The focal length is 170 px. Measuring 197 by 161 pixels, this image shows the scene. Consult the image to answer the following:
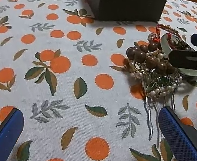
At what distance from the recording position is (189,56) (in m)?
0.147

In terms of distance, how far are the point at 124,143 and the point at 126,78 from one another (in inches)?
3.08

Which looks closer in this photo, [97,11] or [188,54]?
[188,54]

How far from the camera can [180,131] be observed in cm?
8.4

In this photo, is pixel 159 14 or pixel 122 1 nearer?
pixel 122 1

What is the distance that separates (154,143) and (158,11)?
231mm

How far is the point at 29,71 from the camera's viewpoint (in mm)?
179

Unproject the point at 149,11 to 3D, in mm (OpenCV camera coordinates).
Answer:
(92, -120, 270)

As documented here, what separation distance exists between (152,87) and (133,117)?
38mm

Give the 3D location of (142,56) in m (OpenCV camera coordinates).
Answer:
(0.049, -0.025, 0.179)

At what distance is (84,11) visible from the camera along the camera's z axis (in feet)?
0.922

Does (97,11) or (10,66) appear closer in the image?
(10,66)

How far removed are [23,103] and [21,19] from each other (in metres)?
0.160

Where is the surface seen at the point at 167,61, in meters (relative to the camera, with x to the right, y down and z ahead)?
(0.080, -0.021, 0.182)

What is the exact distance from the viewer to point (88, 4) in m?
0.295

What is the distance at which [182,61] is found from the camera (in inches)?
6.05

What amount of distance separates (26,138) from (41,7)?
0.236 m

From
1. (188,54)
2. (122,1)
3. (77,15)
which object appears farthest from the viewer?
(77,15)

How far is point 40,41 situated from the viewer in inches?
8.40

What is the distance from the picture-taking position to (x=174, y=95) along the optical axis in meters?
0.188

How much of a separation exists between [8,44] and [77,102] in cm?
12.7

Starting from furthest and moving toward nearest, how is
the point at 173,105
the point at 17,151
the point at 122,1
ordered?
1. the point at 122,1
2. the point at 173,105
3. the point at 17,151

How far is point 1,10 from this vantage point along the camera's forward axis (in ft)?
0.833
